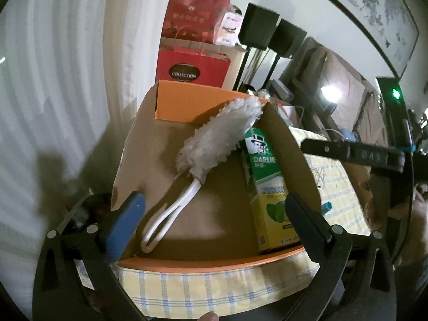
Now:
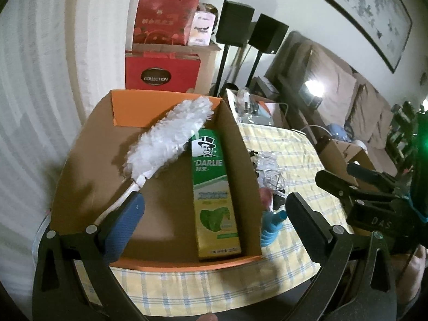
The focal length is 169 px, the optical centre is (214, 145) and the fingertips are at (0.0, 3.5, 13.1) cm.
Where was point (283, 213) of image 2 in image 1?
[329, 204]
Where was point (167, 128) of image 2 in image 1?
[223, 125]
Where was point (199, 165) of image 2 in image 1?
[257, 162]
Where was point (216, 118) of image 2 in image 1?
[262, 118]
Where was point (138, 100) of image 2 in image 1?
[185, 94]
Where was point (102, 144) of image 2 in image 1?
[148, 138]
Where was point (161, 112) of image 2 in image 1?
[209, 108]
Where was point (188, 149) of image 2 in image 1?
[242, 147]
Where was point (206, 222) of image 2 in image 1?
[272, 214]
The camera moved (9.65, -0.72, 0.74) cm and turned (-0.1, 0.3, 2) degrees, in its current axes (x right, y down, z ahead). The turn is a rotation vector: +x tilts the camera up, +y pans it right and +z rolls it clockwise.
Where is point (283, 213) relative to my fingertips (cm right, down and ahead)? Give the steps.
Same point in image 1: (329, 204)
Lens distortion: too large to triangulate
Depth ≈ 22.1 cm
Right of the camera ≈ 10.2 cm
Down from the camera ≈ 10.1 cm
Offset = (right, down, depth) - fingertips = (10.2, 10.1, 22.1) - (0.0, 3.5, 13.1) = (10.2, 6.6, 9.0) cm
Between the fingers? no
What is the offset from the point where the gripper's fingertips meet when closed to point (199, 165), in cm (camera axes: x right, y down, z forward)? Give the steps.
Same point in image 1: (257, 162)
Lens distortion: small
With the camera's turn undone = (257, 162) rotated by (0.1, -0.3, -2) degrees = (257, 160)
Disparity in x = 257 - 199 = 58 px
Pixels from centre = 257 - 214 = 43 px
Depth = (focal length × move right - pixels from centre × move ahead) / disparity = (169 × 9.65 - 43 × 0.74) / 58 = (1630.85 - 31.82) / 58 = 1599.03 / 58 = 27.6 cm
Right of the camera = (x - centre x) × depth / focal length = (199 - 214) × 27.6 / 169 = -2.4 cm
Down from the camera = (y - centre y) × depth / focal length = (165 - 145) × 27.6 / 169 = 3.3 cm
Offset = (right, down, depth) - fingertips = (-2.4, 3.3, 27.6) - (0.0, 3.5, 13.1) = (-2.4, -0.2, 14.5) cm
Between the fingers? no
